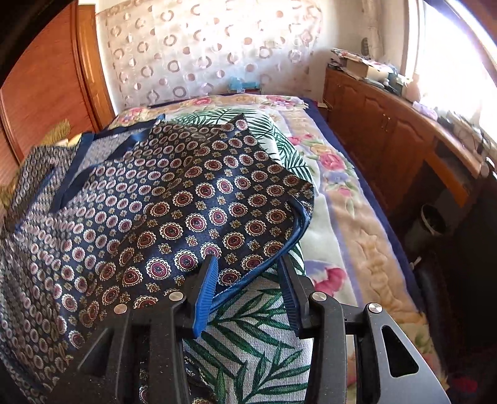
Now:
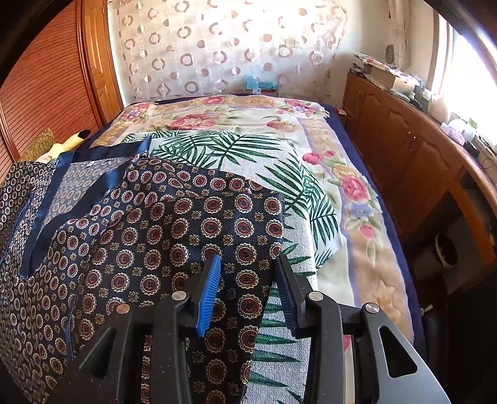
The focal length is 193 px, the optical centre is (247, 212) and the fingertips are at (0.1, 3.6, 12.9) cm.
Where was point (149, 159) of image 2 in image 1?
[165, 126]
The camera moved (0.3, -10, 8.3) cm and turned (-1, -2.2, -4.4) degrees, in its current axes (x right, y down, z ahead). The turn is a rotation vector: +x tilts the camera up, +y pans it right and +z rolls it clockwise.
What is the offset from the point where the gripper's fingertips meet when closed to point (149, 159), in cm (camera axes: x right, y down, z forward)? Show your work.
Match in image 1: (165, 126)
Lens distortion: too large to triangulate
Estimated depth ≈ 18.9 cm
Right of the camera ≈ -10.9 cm
Down from the camera ≈ -5.9 cm
Offset = (right, down, depth) - fingertips = (-10.9, -5.9, 18.9) - (0.1, 3.6, 12.9) = (-11.0, -9.5, 6.0) cm
Would the fingertips close on that exact spot? no
